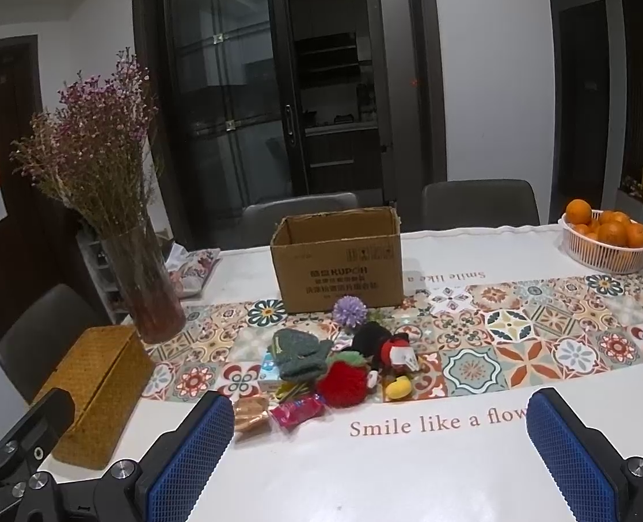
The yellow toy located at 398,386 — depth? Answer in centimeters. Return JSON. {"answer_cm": 46}
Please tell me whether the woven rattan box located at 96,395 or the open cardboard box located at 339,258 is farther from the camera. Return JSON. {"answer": "open cardboard box"}
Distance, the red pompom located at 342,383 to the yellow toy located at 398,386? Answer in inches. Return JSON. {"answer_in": 3}
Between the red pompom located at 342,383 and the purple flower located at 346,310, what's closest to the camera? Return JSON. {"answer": "red pompom"}
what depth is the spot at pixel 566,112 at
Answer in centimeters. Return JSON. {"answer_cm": 227}
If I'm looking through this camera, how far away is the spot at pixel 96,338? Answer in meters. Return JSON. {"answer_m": 0.57}
